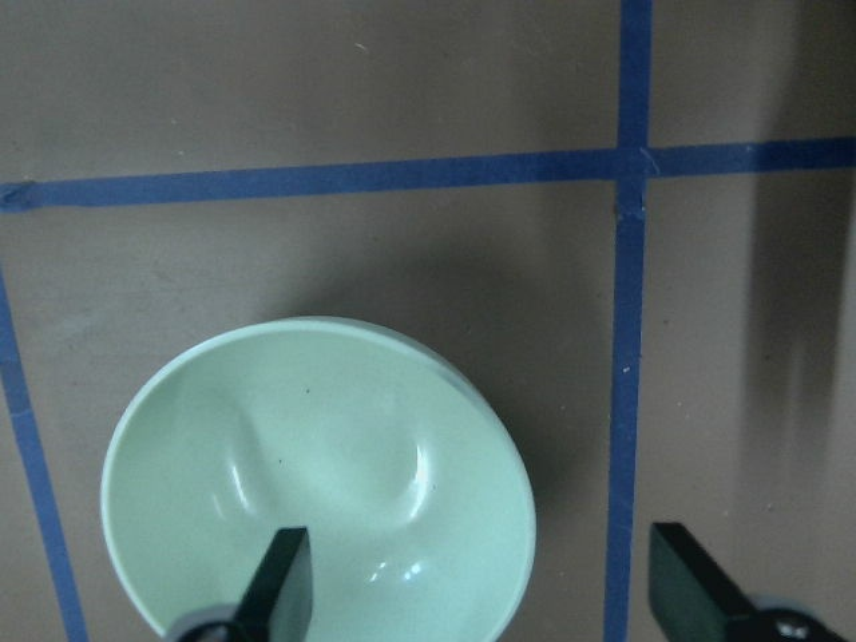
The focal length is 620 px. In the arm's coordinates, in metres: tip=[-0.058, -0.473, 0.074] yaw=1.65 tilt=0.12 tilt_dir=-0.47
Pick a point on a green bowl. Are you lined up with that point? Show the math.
Green bowl: pixel (331, 427)
Going straight down, the gripper lands at: (475, 454)
Error right in the image ≈ -0.055 m
Error up in the image ≈ 0.001 m
Image right, in the arm's axes = (cos(yaw), sin(yaw)) = (cos(1.65), sin(1.65)) = (-0.079, 0.997)
Image up, in the arm's axes = (-sin(yaw), cos(yaw)) = (-0.997, -0.079)
Move = error right * image right + error up * image up = -0.055 * (-0.079, 0.997) + 0.001 * (-0.997, -0.079) = (0.003, -0.055) m
Target = tip + move = (-0.058, -0.473) + (0.003, -0.055) = (-0.055, -0.528) m
Distance to move = sqrt(0.003^2 + (-0.055)^2) = 0.055 m
Lined up (within 0.02 m)? 0.055 >= 0.02, so no
